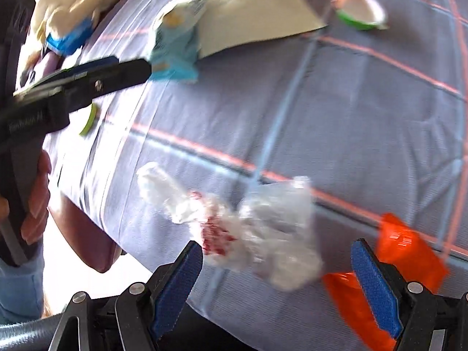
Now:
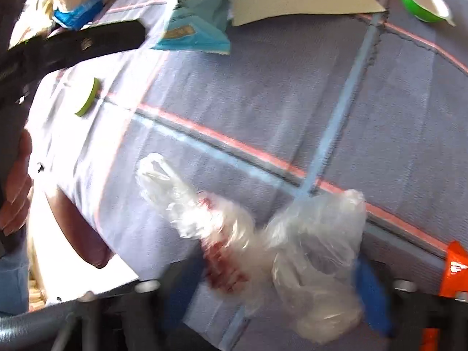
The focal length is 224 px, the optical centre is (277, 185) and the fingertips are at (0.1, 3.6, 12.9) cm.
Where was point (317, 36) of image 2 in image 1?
[266, 58]
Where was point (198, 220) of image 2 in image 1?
[191, 207]
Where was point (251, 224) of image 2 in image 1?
[230, 205]
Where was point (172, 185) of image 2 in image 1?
[168, 184]
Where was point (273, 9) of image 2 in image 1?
[231, 40]
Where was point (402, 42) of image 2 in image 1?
[337, 52]
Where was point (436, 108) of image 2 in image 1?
[365, 104]
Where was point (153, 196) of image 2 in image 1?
[151, 194]
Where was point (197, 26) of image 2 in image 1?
[172, 61]
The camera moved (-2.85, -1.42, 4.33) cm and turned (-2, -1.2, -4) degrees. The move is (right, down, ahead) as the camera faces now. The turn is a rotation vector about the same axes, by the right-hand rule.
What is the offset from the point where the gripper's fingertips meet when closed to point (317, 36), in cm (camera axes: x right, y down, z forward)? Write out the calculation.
Same point in image 1: (266, 58)
Lens distortion: too large to triangulate
Estimated depth ~ 14.0 cm
Right of the camera ~ 3.1 cm
Down from the camera ~ -11.3 cm
From the fingertips = (right, down, depth) - fingertips = (3.1, -11.3, 14.0) - (0.1, 3.6, 12.9) = (3.0, -14.9, 1.1) cm
Between the fingers? no
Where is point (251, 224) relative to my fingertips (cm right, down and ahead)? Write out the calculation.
Same point in image 1: (230, 205)
Lens distortion: small
With the camera's turn undone = (230, 205) rotated by (2, 1.2, 4) degrees = (234, 194)
Shift in y = 194 - 224 = -30 px
Pixels from centre = 194 - 185 = 9 px
Depth = (focal length * move down - pixels from centre * move ahead) / shift = (224 * (-1.42) - 9 * 4.33) / (-30) = (-318.08 - 38.97) / (-30) = -357.05 / (-30) = 11.9 cm
Right of the camera = (x - centre x) * depth / focal length = (251 - 277) * 11.9 / 224 = -1.4 cm
Down from the camera = (y - centre y) * depth / focal length = (224 - 185) * 11.9 / 224 = 2.1 cm
From the fingertips = (right, down, depth) - fingertips = (-1.4, 2.1, 11.9) - (0.1, 3.6, 12.9) = (-1.5, -1.5, -1.0) cm
Between the fingers? maybe
